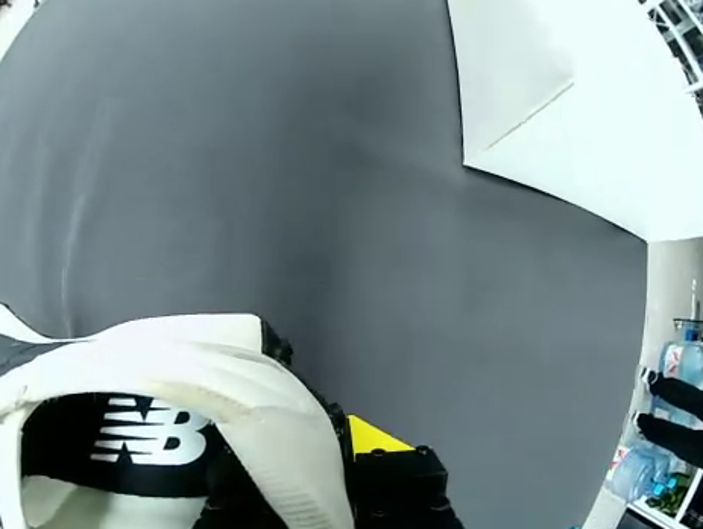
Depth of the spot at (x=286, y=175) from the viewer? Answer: 22.0 centimeters
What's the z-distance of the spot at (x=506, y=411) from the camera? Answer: 23.3 centimeters
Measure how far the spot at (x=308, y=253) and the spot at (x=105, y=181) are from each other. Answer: 18.3 centimeters
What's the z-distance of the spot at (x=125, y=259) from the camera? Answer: 19.7 centimeters
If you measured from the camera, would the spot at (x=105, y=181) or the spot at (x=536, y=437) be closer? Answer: the spot at (x=105, y=181)
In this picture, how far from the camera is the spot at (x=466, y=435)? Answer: 22.6 centimeters
